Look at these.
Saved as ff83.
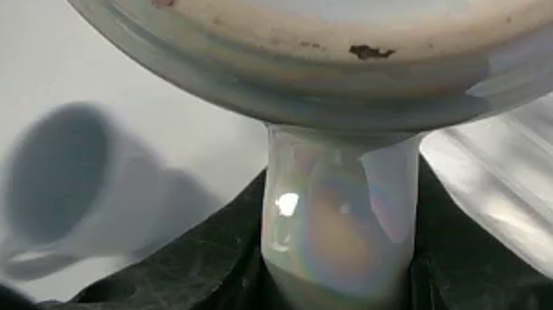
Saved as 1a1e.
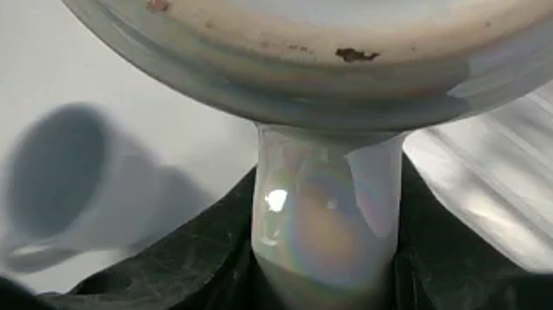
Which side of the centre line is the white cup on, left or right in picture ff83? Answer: Left
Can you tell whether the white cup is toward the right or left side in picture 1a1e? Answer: Left
